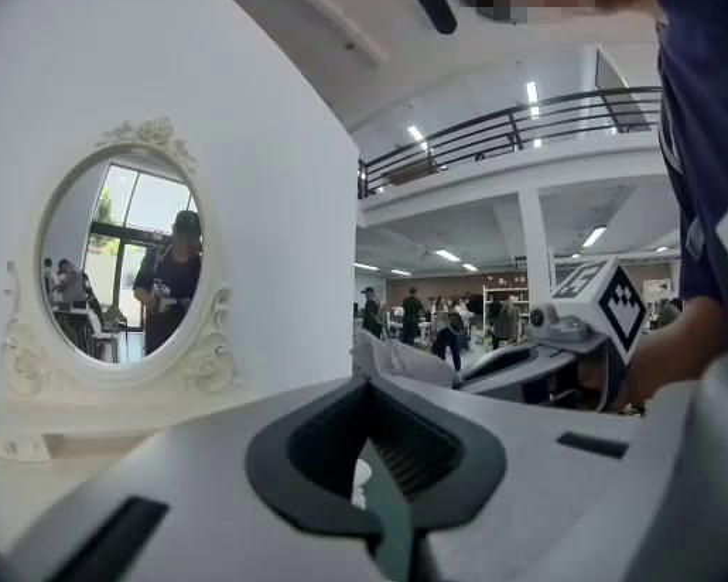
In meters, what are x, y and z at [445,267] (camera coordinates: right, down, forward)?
(2.200, -0.609, 5.467)

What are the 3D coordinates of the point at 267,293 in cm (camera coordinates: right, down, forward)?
(-32.4, 1.0, 68.6)

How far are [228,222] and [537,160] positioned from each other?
282.0cm

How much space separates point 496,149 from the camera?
6.901ft

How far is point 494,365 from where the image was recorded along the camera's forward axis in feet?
0.60

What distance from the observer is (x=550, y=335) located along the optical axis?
157 millimetres

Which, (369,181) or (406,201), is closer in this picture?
(406,201)

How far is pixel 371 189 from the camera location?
3.43 metres

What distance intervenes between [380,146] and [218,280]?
16.188 feet

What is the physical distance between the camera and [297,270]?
0.78 m

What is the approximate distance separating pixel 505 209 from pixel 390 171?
1.91 metres

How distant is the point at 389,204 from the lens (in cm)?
306.5

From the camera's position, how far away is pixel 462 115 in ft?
10.11

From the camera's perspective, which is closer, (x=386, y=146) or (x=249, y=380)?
(x=249, y=380)

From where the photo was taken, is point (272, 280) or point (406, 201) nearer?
point (272, 280)

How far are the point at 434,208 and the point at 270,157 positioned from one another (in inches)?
94.25

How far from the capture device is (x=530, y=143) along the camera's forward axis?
2.02m
